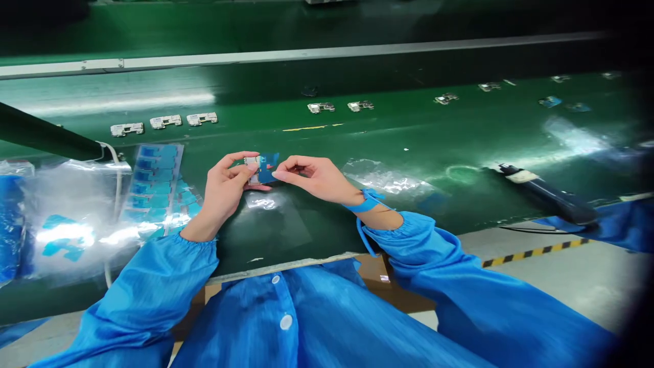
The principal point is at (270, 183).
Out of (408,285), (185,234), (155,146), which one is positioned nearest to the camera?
(185,234)

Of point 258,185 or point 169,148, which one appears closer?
point 258,185

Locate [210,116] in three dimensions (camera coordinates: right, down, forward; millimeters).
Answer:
(-146, -214, 385)

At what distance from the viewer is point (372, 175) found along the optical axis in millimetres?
365

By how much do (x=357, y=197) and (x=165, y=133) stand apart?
437mm

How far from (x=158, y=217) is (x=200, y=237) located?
0.447 ft

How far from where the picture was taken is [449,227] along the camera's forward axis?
0.36 m

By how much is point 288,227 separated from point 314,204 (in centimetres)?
8.3

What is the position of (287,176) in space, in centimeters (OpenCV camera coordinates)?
(2.5, -1.5, 24.7)

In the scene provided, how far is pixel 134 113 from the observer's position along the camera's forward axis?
0.38m

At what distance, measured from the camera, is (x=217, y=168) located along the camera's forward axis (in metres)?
0.26

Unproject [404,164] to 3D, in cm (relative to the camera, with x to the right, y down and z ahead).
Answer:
(32.1, -6.0, 38.4)

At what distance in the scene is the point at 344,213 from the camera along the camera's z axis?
338 millimetres

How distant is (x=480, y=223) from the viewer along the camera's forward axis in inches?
14.50

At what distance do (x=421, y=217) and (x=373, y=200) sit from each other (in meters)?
0.12

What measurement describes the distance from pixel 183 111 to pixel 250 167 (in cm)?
28.7

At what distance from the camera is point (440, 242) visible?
0.838 ft

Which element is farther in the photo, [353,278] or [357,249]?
[353,278]

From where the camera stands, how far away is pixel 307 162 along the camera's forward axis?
243 mm

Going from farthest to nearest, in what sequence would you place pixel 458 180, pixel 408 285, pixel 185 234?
pixel 458 180, pixel 408 285, pixel 185 234

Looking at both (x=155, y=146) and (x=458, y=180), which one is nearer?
(x=155, y=146)

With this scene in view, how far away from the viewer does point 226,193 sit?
0.791 ft

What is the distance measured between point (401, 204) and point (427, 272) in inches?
6.63
